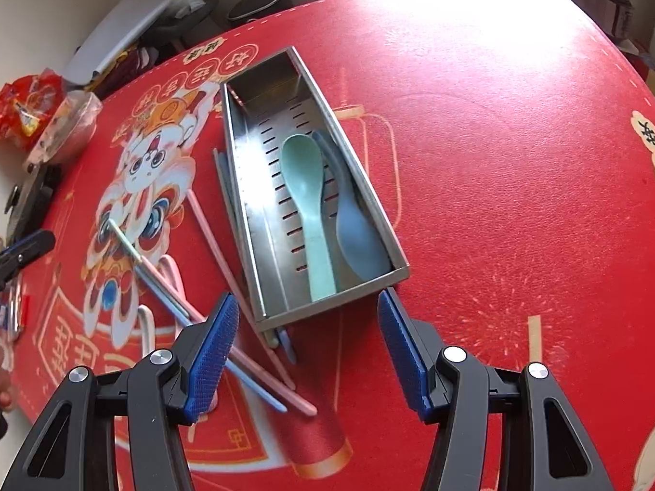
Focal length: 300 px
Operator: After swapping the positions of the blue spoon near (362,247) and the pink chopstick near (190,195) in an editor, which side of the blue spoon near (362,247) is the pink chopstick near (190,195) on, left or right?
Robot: right
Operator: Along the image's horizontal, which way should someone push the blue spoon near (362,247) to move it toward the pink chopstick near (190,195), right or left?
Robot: left
